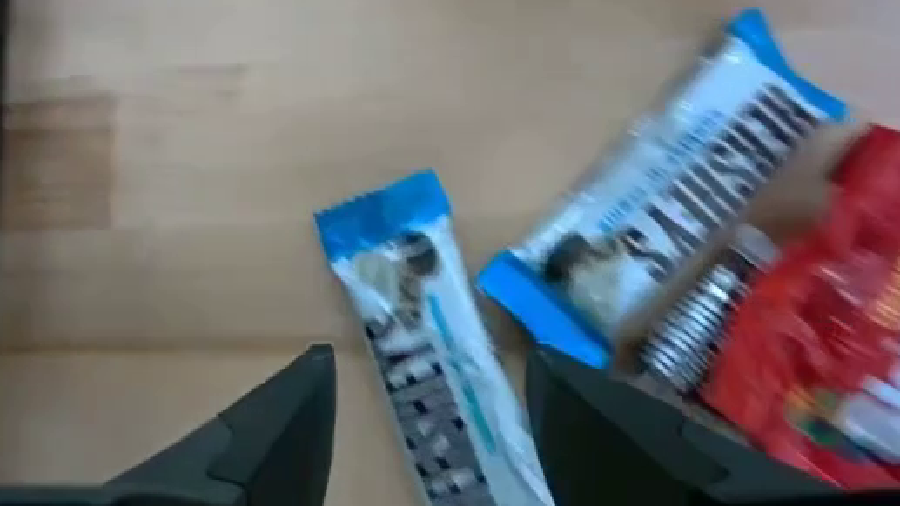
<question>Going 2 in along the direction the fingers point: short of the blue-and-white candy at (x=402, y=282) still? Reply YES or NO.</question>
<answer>NO</answer>
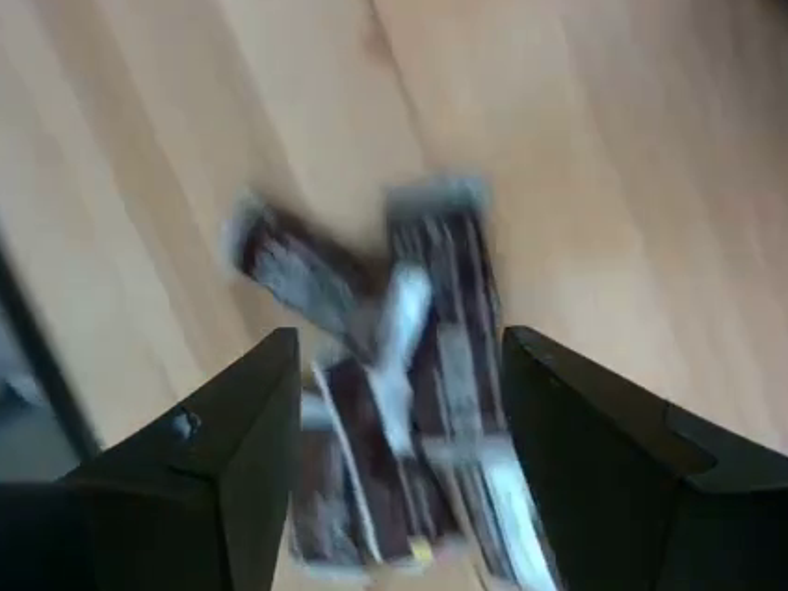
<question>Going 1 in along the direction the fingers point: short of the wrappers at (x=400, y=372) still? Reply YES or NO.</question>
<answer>YES</answer>
